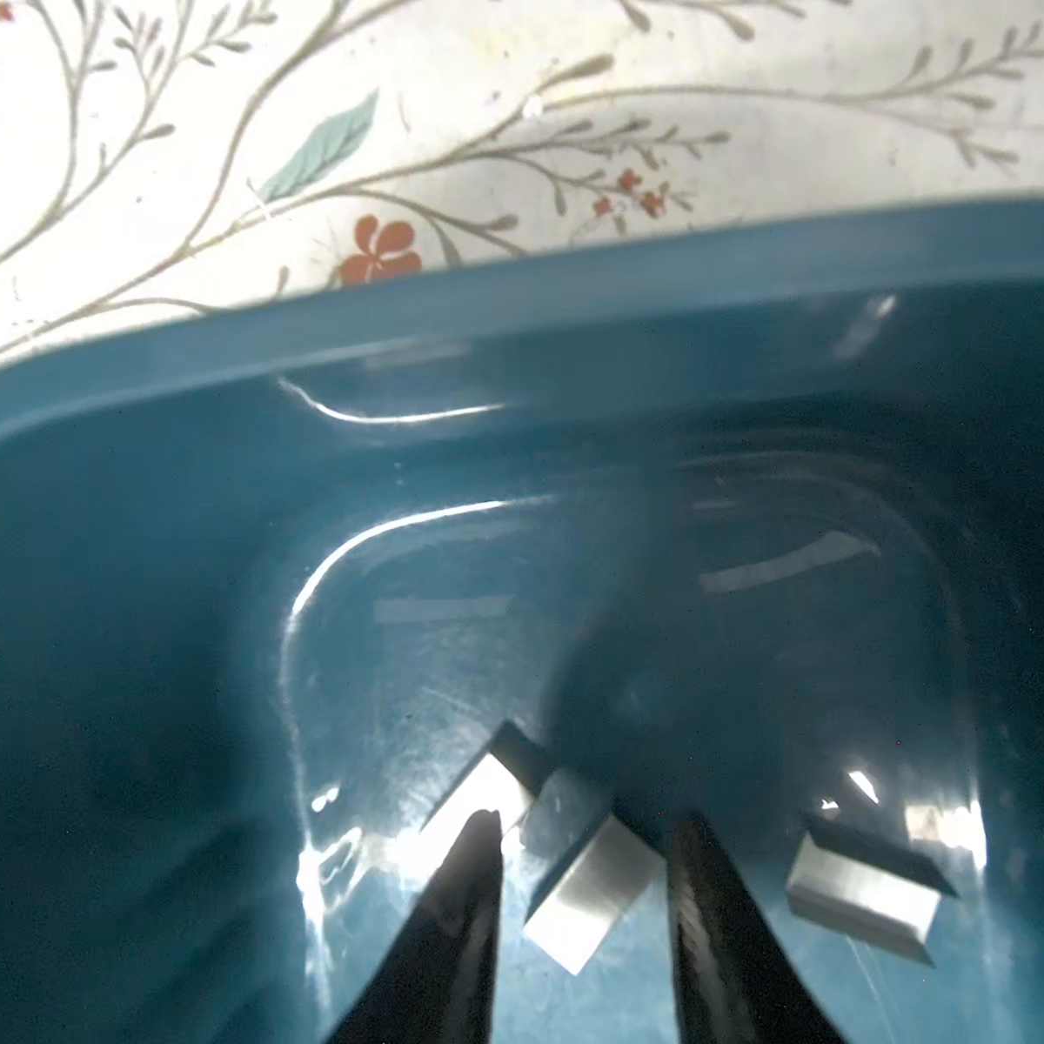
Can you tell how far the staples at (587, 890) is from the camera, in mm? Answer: Approx. 108 mm.
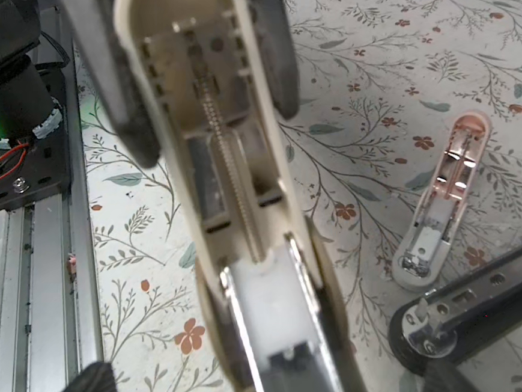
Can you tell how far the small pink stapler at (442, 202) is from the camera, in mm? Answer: Approx. 265 mm.
